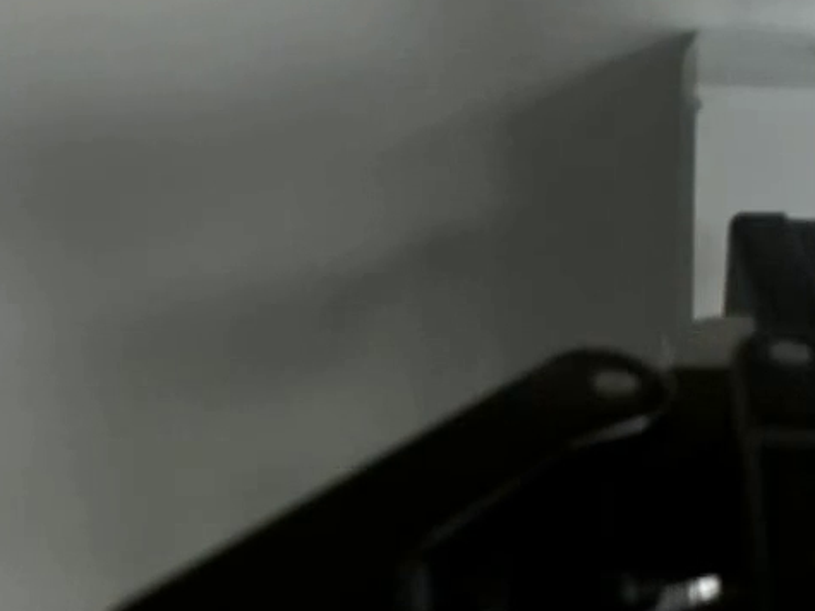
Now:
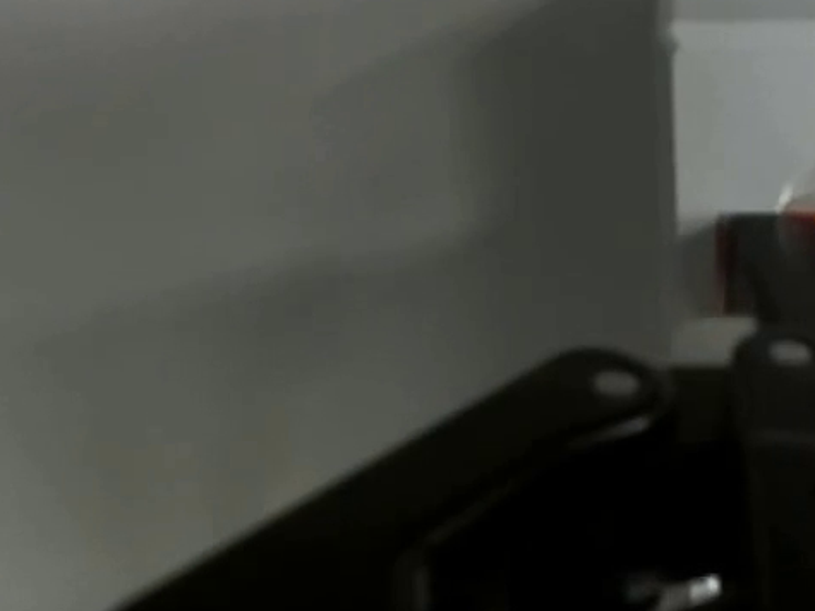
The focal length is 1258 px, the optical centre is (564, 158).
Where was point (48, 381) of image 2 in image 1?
[105, 426]
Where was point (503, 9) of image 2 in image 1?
[541, 87]
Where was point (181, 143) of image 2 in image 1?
[246, 203]
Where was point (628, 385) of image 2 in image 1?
on the gripper
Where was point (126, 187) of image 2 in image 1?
[193, 243]
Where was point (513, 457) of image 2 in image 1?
on the gripper
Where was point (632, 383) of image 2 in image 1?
on the gripper
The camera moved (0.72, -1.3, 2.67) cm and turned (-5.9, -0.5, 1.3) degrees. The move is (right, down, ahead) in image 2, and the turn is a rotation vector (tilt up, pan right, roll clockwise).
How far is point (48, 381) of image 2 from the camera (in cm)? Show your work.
Same point in image 1: (105, 426)
Lens distortion: small
Without the rotation = (105, 426) rotated by (5.9, 0.5, -1.3) degrees = (130, 302)
Shift in x = 130 - 48 = 82 px
Pixels from centre = 130 - 564 = -434 px
Depth = (focal length × move right - pixels from centre × move ahead) / shift = (1258 × 0.72 - (-434) × 2.67) / 82 = (905.76 - (-1158.78)) / 82 = 2064.54 / 82 = 25.2 cm
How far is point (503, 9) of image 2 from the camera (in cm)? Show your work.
Same point in image 1: (541, 87)
Lens distortion: small
Without the rotation = (541, 87) rotated by (5.9, 0.5, -1.3) degrees = (549, -44)
Shift in y = -44 - 9 = -53 px
Pixels from centre = -44 - 158 = -202 px
Depth = (focal length × move down - pixels from centre × move ahead) / shift = (1258 × (-1.3) - (-202) × 2.67) / (-53) = (-1635.4 - (-539.34)) / (-53) = -1096.06 / (-53) = 20.7 cm
